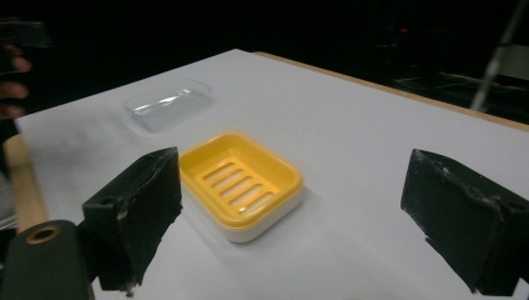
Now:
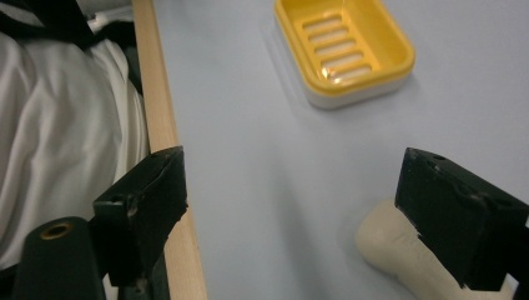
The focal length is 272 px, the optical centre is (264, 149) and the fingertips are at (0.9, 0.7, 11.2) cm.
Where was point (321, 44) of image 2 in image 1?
[223, 188]
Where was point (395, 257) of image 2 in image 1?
out of view
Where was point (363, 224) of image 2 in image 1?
out of view
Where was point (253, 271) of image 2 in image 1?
out of view
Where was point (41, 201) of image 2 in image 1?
out of view
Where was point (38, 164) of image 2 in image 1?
out of view
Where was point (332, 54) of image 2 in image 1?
[236, 193]
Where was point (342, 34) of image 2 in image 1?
[239, 175]
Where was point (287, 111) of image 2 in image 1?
[212, 259]
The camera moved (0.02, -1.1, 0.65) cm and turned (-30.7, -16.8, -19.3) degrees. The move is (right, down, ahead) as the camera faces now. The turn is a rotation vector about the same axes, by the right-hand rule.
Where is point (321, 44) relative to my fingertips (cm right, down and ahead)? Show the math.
Match in image 1: (223, 188)
Lens distortion: small
With the camera's turn undone = (223, 188) rotated by (30.7, 16.8, 19.3) degrees = (319, 35)
Parallax in y = 35 - 44 = -9 px, too small to triangulate
Depth by eye ~ 26.5 cm
Right of the camera = (x - centre x) * depth / focal length = (321 - 264) * 26.5 / 272 = 5.6 cm
Down from the camera = (y - centre y) * depth / focal length = (44 - 149) * 26.5 / 272 = -10.2 cm
Offset = (right, down, depth) - fingertips = (5.6, -10.2, 26.5) - (0.9, 0.7, 11.2) = (4.7, -10.9, 15.3) cm
Between the fingers? no
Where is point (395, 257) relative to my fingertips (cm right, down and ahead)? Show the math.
Match in image 1: out of view, so can't triangulate
Depth by eye ~ 16.8 cm
Right of the camera = (x - centre x) * depth / focal length = (395 - 264) * 16.8 / 272 = 8.1 cm
Down from the camera = (y - centre y) * depth / focal length = (257 - 149) * 16.8 / 272 = 6.7 cm
Offset = (right, down, depth) - fingertips = (8.1, 6.7, 16.8) - (0.9, 0.7, 11.2) = (7.2, 6.0, 5.6) cm
Between the fingers? no
